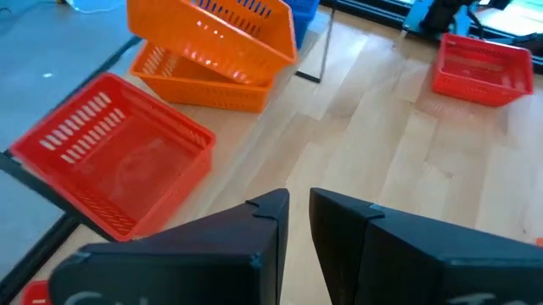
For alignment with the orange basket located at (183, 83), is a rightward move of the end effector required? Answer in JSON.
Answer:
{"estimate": false}
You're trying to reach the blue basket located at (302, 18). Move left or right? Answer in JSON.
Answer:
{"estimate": "right"}
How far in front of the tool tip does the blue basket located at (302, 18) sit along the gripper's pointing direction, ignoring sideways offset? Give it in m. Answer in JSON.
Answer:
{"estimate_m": 0.262}
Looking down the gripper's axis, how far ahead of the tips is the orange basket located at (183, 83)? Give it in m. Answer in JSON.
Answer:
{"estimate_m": 0.185}
